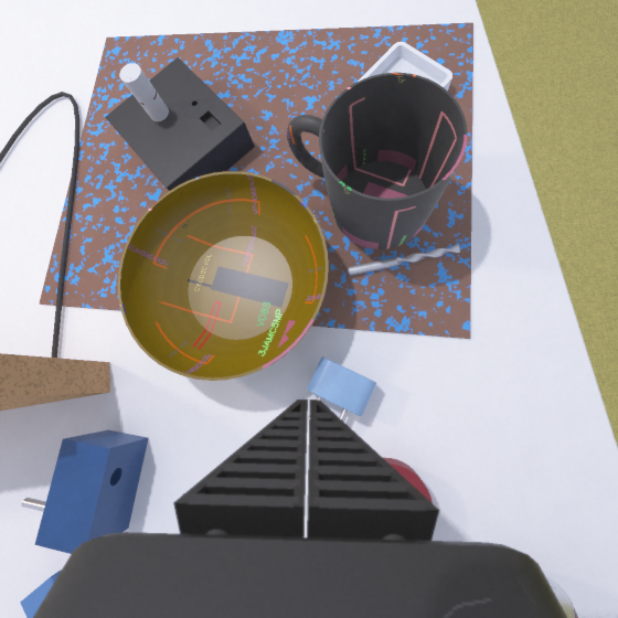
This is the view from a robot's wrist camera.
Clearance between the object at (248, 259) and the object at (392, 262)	2.9 cm
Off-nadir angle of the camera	14°
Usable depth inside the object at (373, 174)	7.7 cm
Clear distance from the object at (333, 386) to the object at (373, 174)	8.9 cm
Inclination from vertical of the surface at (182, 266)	51°
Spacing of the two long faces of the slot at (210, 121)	1.0 cm
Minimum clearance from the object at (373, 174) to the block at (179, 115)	4.9 cm
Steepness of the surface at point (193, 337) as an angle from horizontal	42°
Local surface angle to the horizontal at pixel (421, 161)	86°
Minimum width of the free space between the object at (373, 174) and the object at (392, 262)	0.9 cm
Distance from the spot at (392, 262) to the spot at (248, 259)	10.9 cm
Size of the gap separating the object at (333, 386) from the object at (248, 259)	2.3 cm
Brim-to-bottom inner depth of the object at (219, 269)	4.1 cm
